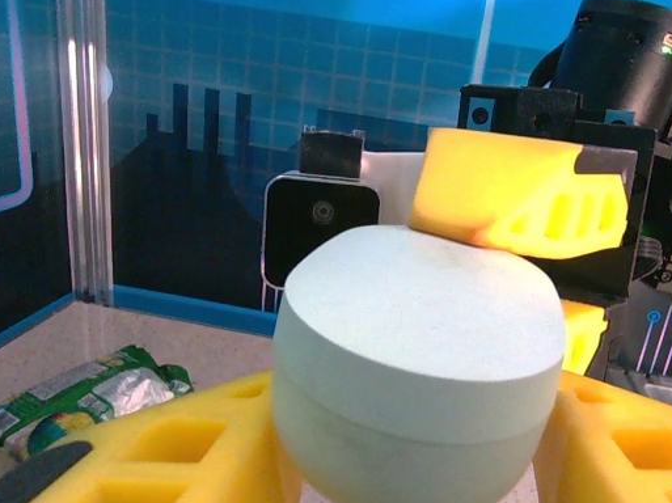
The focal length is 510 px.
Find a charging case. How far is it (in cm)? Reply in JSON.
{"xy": [419, 353], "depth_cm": 6.2}
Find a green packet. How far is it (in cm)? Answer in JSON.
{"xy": [122, 383], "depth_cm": 48.9}
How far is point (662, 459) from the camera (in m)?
0.067
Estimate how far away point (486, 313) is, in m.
0.071
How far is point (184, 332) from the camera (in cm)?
65.2
